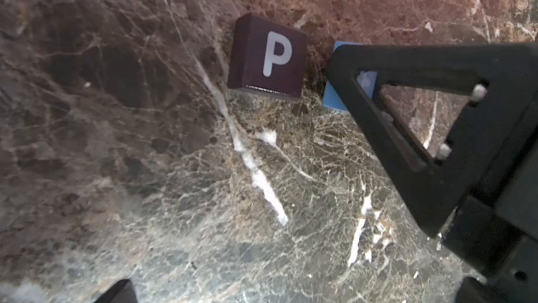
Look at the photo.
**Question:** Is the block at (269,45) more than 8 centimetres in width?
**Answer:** Nope.

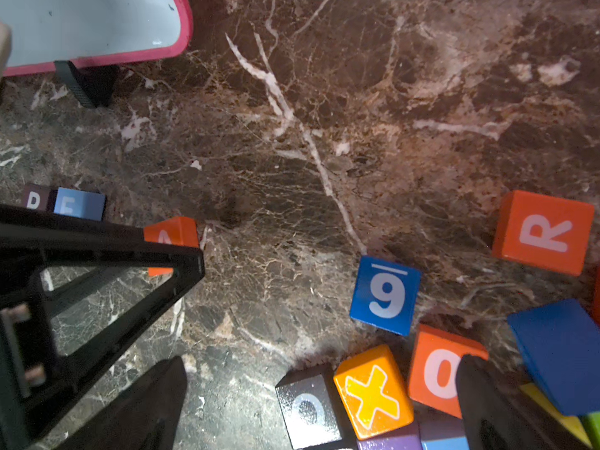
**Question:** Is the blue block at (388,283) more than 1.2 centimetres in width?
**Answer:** Yep.

